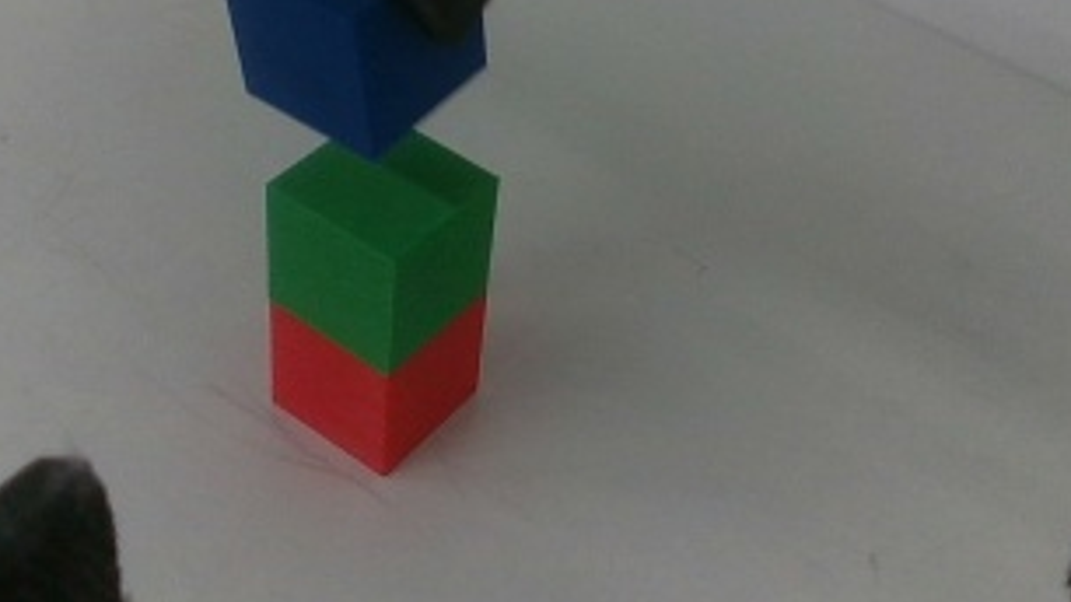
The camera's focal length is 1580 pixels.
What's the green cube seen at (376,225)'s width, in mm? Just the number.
74
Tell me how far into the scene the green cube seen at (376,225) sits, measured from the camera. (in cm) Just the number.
46.4
